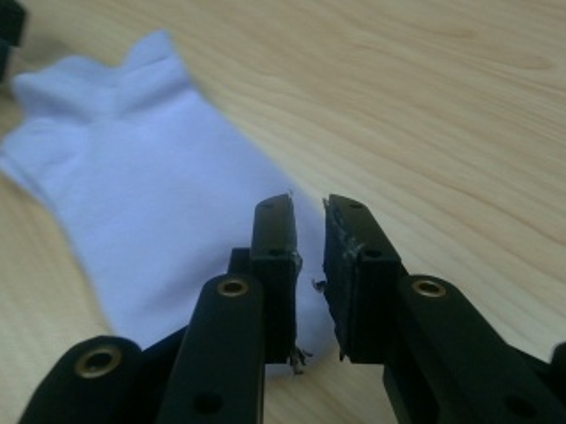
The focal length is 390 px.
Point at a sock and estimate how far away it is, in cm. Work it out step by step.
Location: (149, 179)
Edges: (87, 273), (258, 152)
Size in the image = √((258 - 87)² + (273 - 152)²) = 209 px
Physical size ≈ 8.8 cm
Depth = focal length × physical size / size in the image = 390 × 8.8 / 209 = 16.4 cm
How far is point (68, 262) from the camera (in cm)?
15.9
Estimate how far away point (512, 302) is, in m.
0.14
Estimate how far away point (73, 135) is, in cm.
18.7
